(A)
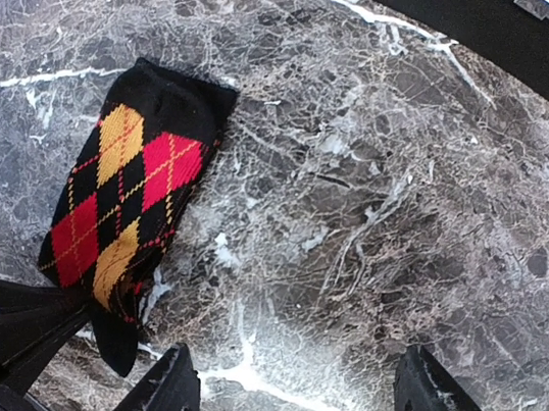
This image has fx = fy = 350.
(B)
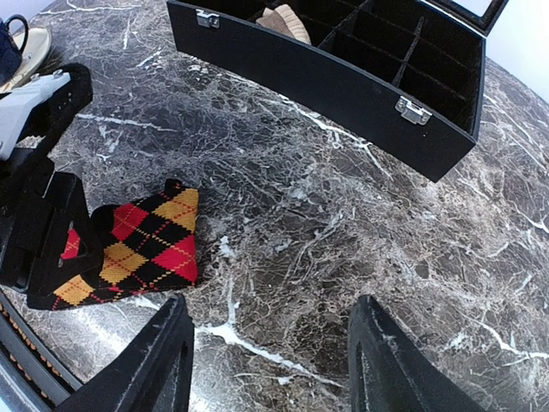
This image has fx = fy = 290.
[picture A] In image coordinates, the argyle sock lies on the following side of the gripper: left.
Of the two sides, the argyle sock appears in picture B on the left.
